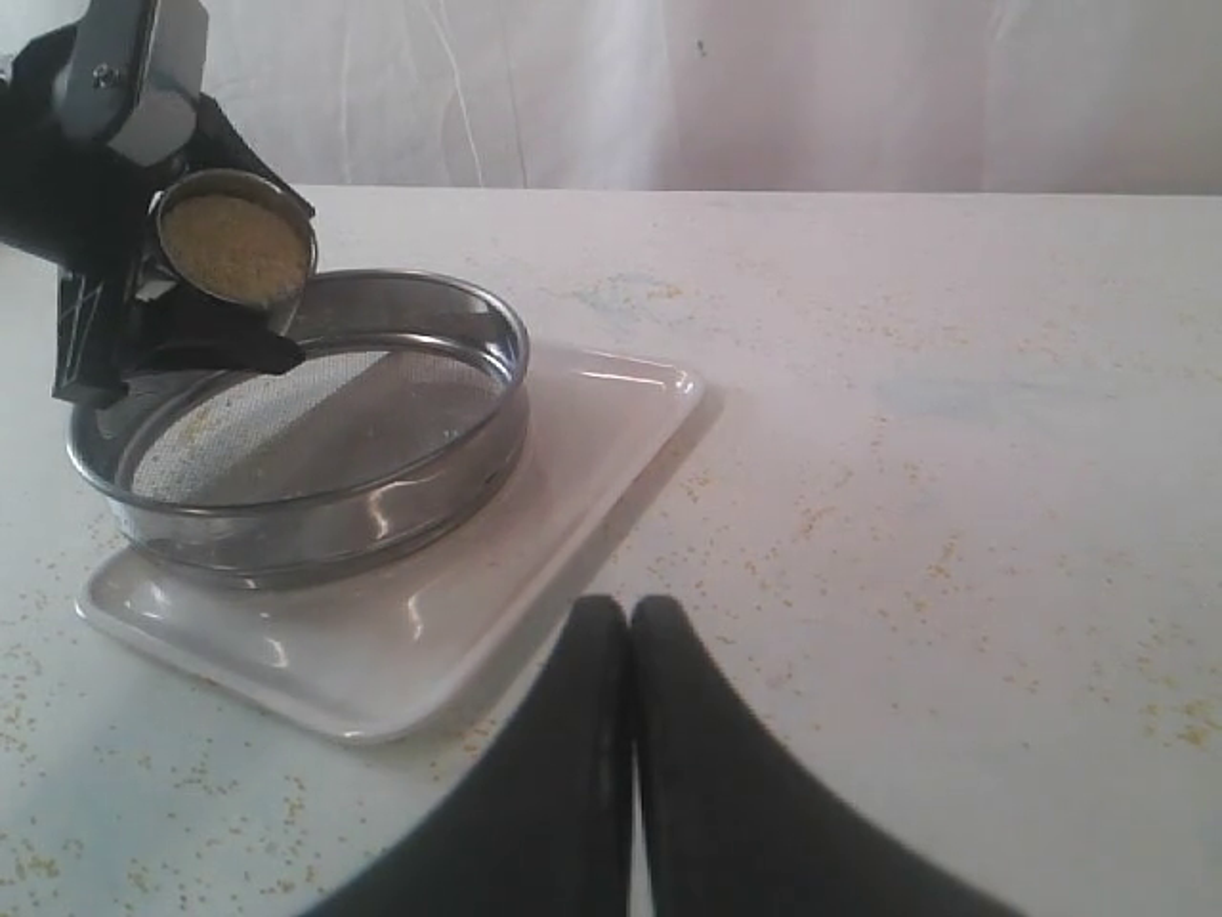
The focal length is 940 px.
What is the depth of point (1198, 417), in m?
0.42
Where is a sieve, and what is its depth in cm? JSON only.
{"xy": [384, 480], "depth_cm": 36.3}
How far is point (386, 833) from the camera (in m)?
0.29
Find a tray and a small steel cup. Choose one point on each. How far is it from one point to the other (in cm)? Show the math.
Tray: at (514, 564), depth ≈ 38.9 cm
Small steel cup: at (237, 241), depth ≈ 36.2 cm
Gap in the image plane ≈ 16.4 cm
Depth gap = 38.9 - 36.2 = 2.7 cm
Distance = √(gap in the image plane² + depth gap²) = √(16.4² + 2.7²) = 16.6 cm
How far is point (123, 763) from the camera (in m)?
0.33
